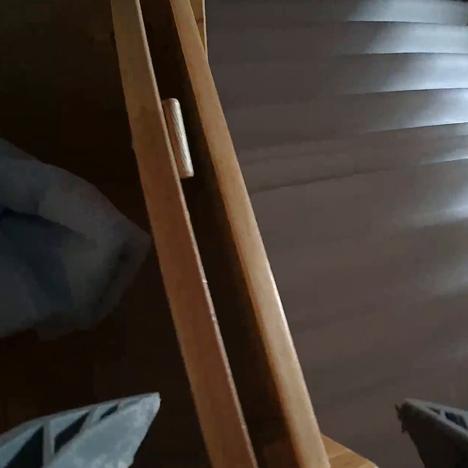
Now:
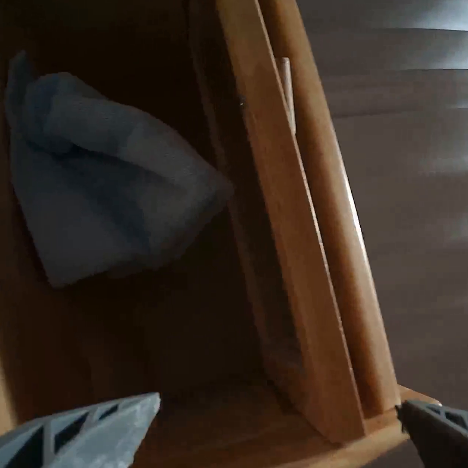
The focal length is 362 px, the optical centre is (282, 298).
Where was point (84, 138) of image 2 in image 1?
[7, 198]
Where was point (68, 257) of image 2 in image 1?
out of view
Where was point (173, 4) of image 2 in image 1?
[111, 71]
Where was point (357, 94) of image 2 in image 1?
[331, 158]
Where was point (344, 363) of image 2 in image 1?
[240, 421]
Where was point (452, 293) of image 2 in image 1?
[445, 345]
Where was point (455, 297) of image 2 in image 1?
[448, 349]
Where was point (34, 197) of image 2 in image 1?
out of view
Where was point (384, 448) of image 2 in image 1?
out of view
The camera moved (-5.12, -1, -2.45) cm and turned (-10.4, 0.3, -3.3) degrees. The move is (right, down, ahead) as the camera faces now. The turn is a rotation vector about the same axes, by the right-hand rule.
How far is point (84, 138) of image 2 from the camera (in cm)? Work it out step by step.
Match in image 1: (7, 198)
Lens distortion: too large to triangulate
Depth ≈ 23.7 cm
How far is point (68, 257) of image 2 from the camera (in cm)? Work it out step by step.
Match in image 1: out of view, so can't triangulate
Depth ≈ 23.3 cm
